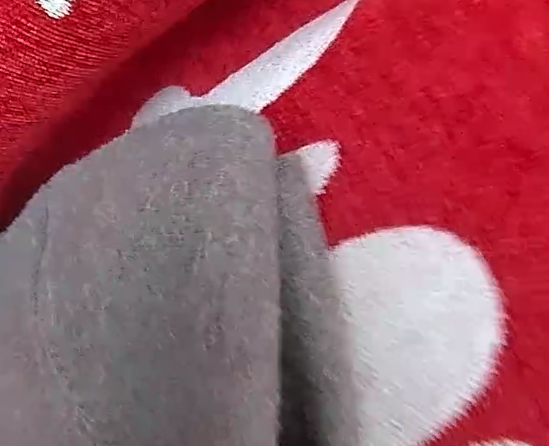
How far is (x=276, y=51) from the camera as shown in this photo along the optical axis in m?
0.175

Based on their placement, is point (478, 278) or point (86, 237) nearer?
point (478, 278)

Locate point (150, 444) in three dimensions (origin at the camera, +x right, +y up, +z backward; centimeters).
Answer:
(-3.5, -6.1, -12.5)

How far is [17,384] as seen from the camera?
0.551 feet

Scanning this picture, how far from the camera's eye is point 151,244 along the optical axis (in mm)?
146

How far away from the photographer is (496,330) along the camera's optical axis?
11.4cm

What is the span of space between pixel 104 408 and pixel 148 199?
68 mm

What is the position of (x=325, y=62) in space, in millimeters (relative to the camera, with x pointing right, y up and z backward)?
(18, 55, -162)

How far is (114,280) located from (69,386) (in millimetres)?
42

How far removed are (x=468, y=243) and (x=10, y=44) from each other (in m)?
0.162

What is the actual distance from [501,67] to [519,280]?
0.206 ft

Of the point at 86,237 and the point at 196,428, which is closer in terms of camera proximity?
the point at 196,428

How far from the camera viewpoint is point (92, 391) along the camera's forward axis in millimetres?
146

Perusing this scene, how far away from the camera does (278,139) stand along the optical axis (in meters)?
0.165

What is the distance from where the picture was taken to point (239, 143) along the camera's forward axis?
14.4 cm

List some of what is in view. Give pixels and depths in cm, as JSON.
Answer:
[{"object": "grey garment", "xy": [161, 314], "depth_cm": 13.6}]

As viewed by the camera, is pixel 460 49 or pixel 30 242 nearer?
pixel 460 49

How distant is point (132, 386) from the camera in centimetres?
13.6
